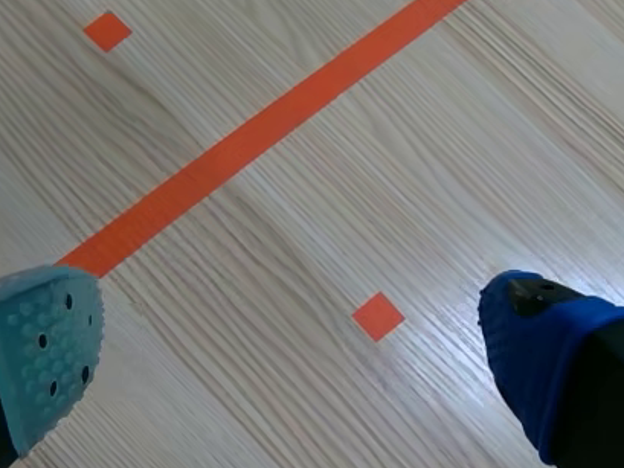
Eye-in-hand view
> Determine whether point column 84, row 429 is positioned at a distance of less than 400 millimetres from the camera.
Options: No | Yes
Yes
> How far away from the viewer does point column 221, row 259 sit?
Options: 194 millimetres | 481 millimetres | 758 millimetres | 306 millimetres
306 millimetres
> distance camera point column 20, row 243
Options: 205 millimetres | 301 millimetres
301 millimetres
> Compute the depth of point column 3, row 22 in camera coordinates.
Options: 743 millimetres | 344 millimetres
344 millimetres
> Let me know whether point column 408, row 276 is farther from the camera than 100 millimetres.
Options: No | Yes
Yes
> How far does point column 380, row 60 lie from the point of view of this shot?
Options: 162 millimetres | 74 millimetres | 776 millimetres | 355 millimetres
355 millimetres
